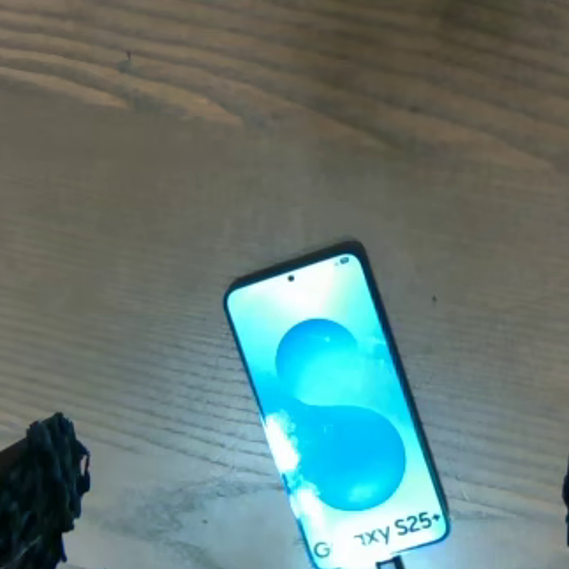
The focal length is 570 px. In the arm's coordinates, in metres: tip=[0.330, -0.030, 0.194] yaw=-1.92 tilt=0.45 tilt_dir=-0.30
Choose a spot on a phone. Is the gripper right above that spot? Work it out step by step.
Phone: at (316, 346)
Spot straight below the gripper: (329, 327)
Offset right in the image ≈ -0.007 m
Offset up in the image ≈ -0.009 m
Image right, in the arm's axes = (cos(yaw), sin(yaw)) = (cos(-1.92), sin(-1.92)) = (-0.342, -0.940)
Image up, in the arm's axes = (-sin(yaw), cos(yaw)) = (0.940, -0.342)
Move = offset right × image right + offset up × image up = -0.007 × (-0.342, -0.940) + (-0.009) × (0.940, -0.342) = (-0.006, 0.010) m
Target = tip + move = (0.330, -0.030) + (-0.006, 0.010) = (0.324, -0.020) m
Length of the move = √((-0.006)² + 0.010²) = 0.012 m
Lined up (within 0.02 m)? 0.012 < 0.02, so yes
